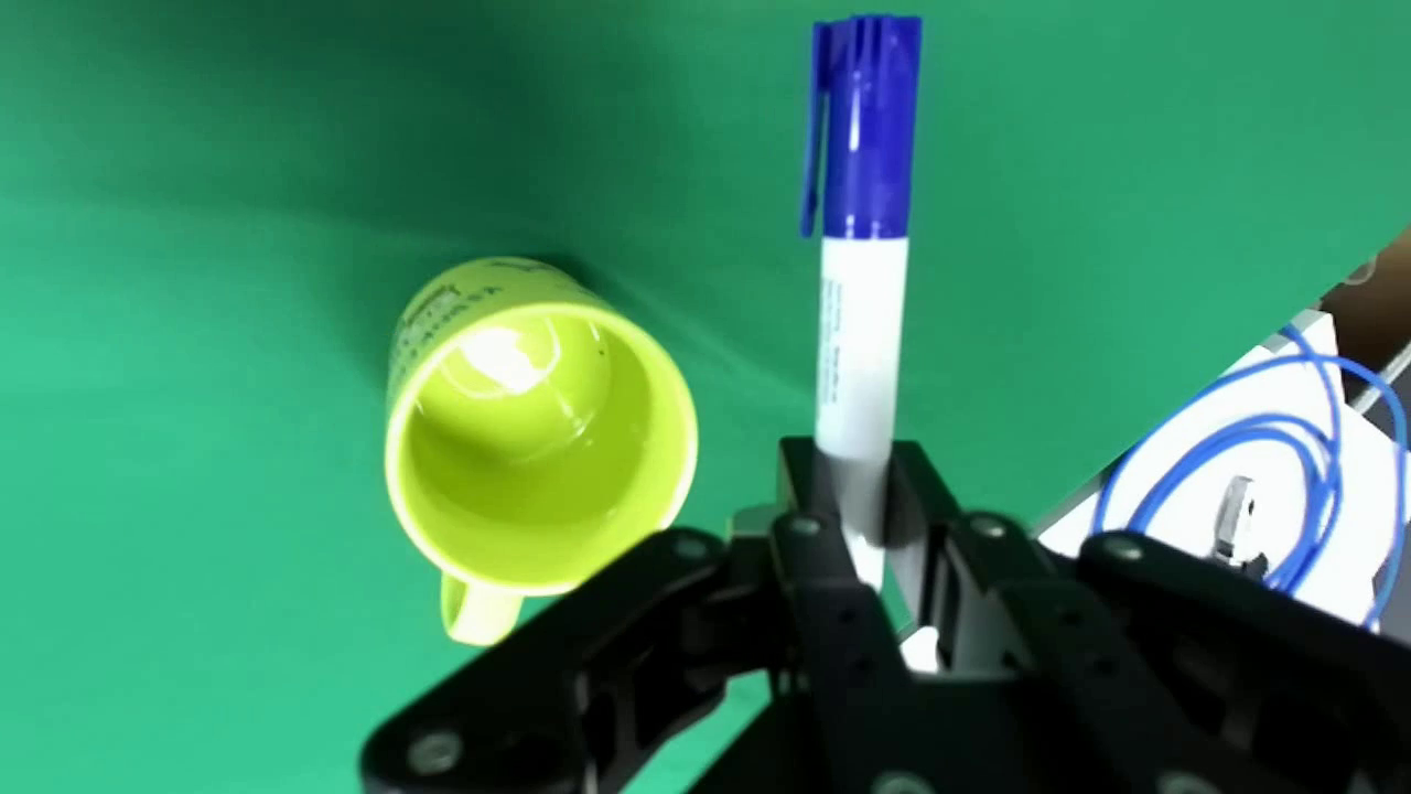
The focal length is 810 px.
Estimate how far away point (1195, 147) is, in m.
0.398
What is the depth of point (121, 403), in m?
0.265
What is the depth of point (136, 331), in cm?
26.0
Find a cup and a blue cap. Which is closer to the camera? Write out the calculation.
Cup: at (541, 411), depth ≈ 31.1 cm
Blue cap: at (864, 45), depth ≈ 13.6 cm
Compare the depths: 13.6 < 31.1
Closer to the camera: blue cap
